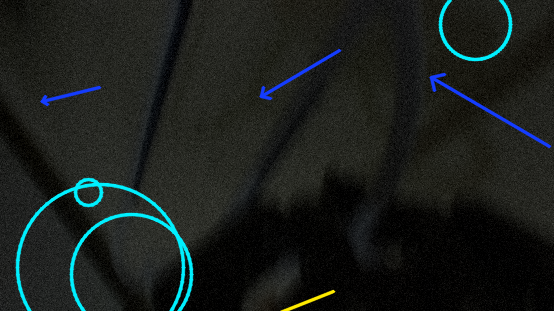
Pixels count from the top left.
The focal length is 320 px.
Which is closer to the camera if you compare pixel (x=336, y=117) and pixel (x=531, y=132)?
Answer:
pixel (x=531, y=132)
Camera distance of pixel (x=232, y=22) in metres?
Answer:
~0.274 m
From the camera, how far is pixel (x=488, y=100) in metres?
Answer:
~0.183 m
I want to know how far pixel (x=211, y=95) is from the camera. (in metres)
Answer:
~0.334 m
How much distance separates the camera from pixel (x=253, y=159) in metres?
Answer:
~0.335 m
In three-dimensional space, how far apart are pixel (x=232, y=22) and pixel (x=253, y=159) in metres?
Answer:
~0.135 m
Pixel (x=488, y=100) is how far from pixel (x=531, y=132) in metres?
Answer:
~0.028 m
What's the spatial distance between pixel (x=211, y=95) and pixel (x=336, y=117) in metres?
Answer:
~0.146 m
